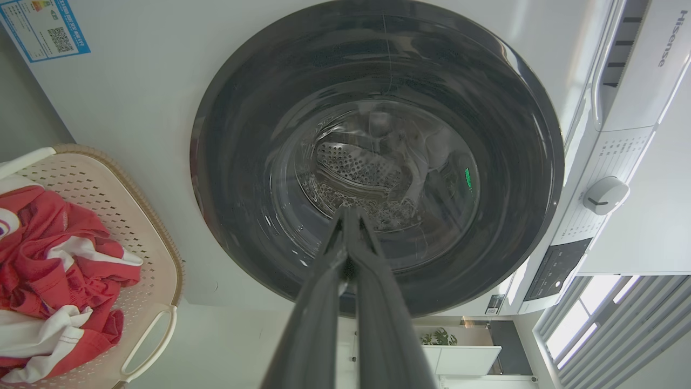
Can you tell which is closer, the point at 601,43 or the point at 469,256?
the point at 601,43

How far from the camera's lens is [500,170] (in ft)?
1.020

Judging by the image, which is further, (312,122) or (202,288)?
(202,288)

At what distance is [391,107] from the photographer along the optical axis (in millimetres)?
305

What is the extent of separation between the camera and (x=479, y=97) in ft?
0.894

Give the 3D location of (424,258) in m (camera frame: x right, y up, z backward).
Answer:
(0.130, -0.088, -0.437)

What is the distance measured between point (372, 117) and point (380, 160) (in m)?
0.071

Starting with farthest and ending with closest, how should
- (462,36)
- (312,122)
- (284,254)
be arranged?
(284,254)
(312,122)
(462,36)

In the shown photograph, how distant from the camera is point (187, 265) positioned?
0.499 meters

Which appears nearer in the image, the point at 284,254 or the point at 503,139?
the point at 503,139

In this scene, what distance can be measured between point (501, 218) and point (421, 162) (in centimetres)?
12.6

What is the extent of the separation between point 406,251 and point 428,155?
17.7 cm

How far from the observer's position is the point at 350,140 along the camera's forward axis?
35.4 cm

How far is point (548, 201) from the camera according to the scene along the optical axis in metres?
0.306

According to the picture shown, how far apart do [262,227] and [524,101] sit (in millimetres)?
369

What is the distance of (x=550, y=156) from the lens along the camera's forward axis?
28.3cm

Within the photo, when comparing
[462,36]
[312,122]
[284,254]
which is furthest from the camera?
[284,254]

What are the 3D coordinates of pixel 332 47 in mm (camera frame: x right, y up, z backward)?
(-14, 157, -259)

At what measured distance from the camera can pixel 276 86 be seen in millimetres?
283

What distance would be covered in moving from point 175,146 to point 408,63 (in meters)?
0.317

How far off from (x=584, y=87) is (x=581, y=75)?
18mm

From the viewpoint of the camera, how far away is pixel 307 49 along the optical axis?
0.854 feet

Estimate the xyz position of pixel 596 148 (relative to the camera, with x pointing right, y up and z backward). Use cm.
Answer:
(33.3, 7.5, -33.5)
